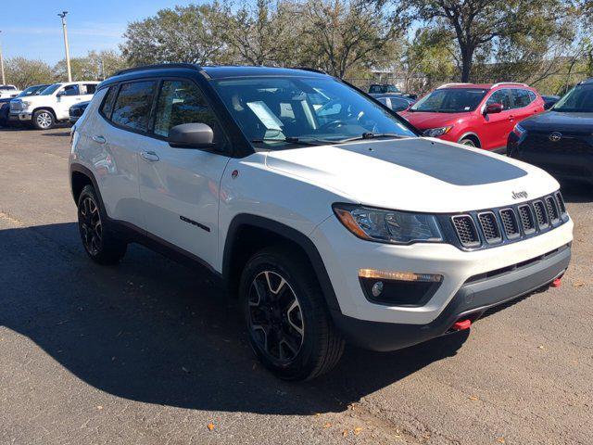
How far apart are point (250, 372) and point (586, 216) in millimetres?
5517

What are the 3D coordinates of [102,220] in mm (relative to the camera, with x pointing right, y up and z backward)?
(-1734, 21, -5105)

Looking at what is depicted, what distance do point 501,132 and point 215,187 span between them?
328 inches

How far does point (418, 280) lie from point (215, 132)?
171 centimetres

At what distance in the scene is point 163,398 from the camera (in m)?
3.22

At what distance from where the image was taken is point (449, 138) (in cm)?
948

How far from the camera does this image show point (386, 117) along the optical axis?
15.1ft

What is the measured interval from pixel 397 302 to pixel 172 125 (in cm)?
227

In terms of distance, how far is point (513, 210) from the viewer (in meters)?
3.10

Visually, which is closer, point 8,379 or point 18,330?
point 8,379

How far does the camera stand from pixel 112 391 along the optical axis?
3.29 metres

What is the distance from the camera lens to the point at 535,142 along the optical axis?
8.23 metres

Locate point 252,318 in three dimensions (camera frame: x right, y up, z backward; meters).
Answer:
(-0.27, -0.59, -3.53)

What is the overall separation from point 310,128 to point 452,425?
208 centimetres

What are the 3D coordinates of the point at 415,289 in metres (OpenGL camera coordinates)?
(0.58, -0.33, -2.79)

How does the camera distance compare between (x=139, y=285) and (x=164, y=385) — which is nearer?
(x=164, y=385)

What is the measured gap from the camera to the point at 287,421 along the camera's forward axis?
300 cm

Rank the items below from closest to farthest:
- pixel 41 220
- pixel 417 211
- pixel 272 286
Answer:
pixel 417 211 → pixel 272 286 → pixel 41 220

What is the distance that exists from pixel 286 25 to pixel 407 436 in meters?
37.0

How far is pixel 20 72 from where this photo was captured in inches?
2375

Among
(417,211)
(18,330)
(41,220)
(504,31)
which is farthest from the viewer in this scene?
(504,31)

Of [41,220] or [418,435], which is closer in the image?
[418,435]

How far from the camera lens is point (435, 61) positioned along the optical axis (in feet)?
129
